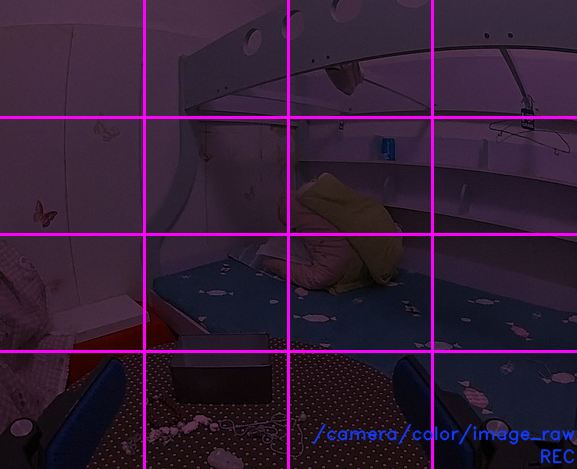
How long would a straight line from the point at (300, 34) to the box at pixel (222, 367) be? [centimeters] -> ~106.7 cm
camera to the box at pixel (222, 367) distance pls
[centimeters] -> ~41.4 cm
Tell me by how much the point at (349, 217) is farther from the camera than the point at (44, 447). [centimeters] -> ~154.4 cm
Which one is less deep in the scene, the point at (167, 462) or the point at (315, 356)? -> the point at (167, 462)
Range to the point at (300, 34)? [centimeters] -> ~100.9 cm
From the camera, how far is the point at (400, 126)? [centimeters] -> ~179.7 cm
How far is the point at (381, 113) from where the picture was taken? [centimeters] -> ~186.3 cm
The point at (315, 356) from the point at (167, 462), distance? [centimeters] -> ~32.0 cm
